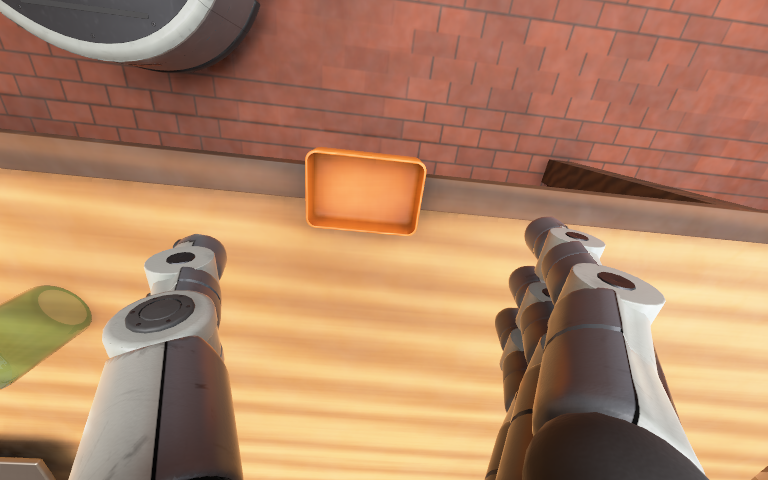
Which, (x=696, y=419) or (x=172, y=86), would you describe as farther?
(x=172, y=86)

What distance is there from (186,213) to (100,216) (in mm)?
81

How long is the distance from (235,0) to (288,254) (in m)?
0.69

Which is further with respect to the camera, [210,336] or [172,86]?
[172,86]

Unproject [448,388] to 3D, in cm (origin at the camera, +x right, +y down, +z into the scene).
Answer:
(8.6, 19.8, 36.9)

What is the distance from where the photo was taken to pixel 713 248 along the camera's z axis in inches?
11.29

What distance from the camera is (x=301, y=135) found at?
907 mm

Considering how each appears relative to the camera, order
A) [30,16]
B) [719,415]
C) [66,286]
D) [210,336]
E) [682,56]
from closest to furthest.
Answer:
[210,336]
[66,286]
[719,415]
[30,16]
[682,56]

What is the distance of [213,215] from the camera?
0.26m

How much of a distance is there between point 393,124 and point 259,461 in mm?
886

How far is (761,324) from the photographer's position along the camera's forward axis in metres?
0.33

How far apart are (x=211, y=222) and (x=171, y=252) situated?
0.16m

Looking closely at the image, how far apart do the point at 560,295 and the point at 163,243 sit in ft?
1.09

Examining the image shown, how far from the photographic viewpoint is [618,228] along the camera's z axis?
0.26 metres

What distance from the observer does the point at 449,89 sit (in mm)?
859

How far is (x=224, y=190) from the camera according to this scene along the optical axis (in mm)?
242

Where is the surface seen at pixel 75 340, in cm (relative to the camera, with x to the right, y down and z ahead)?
(-36.1, 11.7, 32.4)

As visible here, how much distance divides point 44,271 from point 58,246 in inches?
1.56

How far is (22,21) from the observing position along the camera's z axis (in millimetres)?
565

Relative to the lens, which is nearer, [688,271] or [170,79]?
[688,271]

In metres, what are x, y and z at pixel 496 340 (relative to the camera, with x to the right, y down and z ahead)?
(0.136, 0.121, 0.335)

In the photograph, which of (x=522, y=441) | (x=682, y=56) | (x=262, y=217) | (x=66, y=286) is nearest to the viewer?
(x=522, y=441)

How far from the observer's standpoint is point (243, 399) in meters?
0.37
